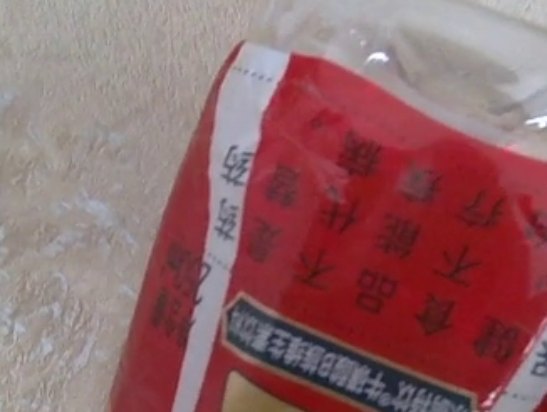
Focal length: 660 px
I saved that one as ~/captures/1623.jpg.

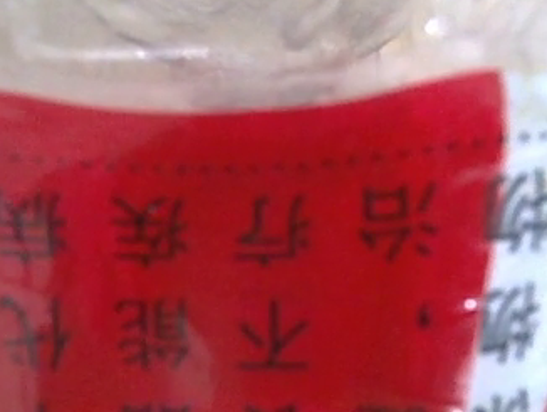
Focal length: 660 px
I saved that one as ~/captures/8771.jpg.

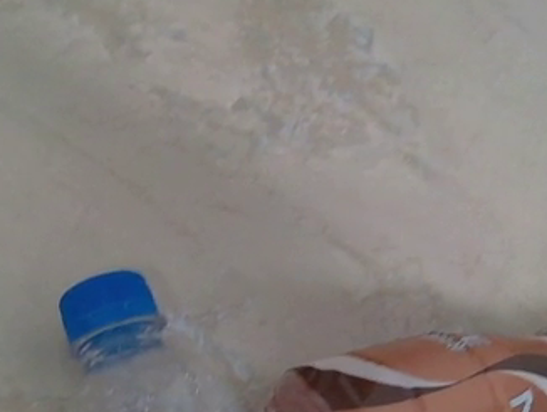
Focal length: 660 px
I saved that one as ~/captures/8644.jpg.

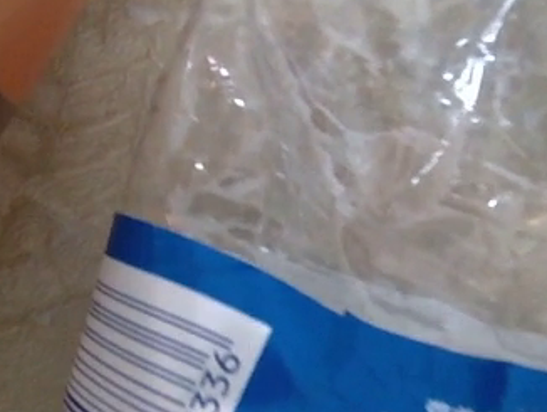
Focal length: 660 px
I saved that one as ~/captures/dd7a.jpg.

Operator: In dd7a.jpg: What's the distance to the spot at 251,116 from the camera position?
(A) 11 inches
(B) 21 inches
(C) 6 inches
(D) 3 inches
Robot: (D)
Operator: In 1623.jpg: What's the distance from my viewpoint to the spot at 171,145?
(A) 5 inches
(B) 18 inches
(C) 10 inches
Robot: (A)
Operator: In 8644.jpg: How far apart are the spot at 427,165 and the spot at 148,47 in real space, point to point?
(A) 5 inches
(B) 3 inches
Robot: (A)
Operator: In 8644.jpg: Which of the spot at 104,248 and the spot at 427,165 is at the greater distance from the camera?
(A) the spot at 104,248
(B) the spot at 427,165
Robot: (B)
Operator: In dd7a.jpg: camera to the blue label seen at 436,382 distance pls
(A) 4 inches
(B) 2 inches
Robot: (B)
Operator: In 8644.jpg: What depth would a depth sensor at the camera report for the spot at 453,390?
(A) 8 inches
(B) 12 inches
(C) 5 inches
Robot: (A)
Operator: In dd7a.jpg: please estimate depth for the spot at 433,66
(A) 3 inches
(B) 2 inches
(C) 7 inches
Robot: (A)
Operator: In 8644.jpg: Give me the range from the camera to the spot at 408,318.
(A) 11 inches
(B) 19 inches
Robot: (A)
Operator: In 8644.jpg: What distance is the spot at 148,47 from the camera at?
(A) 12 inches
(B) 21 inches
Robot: (A)
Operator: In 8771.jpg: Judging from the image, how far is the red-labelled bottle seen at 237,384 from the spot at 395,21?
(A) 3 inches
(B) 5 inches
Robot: (A)
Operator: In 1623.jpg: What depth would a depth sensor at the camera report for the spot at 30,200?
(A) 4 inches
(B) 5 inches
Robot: (B)
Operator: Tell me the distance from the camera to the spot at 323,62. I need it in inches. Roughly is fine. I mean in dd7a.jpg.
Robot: 3 inches
